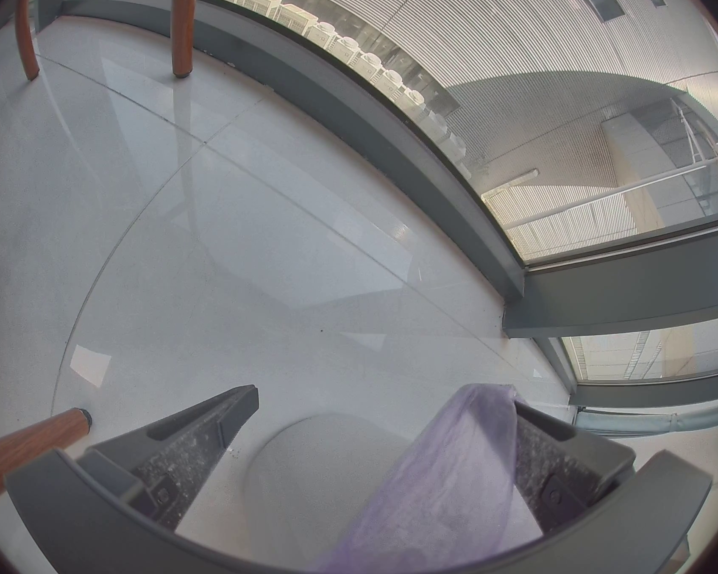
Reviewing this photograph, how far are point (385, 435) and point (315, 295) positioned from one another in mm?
216

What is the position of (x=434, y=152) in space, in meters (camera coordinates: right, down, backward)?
(0.130, -0.230, -0.333)

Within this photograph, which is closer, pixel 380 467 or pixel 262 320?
pixel 262 320

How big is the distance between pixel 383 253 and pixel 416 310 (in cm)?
9.9

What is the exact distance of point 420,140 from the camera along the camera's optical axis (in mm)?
321

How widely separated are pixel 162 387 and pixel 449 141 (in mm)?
507

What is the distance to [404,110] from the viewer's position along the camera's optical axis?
0.30 metres

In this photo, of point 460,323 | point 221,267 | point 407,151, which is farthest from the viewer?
point 460,323

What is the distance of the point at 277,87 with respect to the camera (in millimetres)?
231

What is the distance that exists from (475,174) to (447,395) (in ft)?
1.31

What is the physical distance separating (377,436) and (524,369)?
56.5 centimetres

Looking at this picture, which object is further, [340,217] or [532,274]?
[532,274]

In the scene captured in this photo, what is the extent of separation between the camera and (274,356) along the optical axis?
0.21 m

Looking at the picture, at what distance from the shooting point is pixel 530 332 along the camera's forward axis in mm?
428

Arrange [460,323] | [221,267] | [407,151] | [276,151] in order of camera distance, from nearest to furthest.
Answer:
[221,267] < [276,151] < [407,151] < [460,323]

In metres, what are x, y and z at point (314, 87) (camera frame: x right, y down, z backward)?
(-0.058, -0.265, -0.227)

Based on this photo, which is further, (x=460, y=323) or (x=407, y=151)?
(x=460, y=323)

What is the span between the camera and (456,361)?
0.37 m

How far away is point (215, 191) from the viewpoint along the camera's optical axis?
19.6 centimetres

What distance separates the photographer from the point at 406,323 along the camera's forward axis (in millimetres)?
314

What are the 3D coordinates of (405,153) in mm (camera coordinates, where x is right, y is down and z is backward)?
(69, -195, -290)

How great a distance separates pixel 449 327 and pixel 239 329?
32.1cm

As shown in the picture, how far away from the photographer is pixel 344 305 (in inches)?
10.35
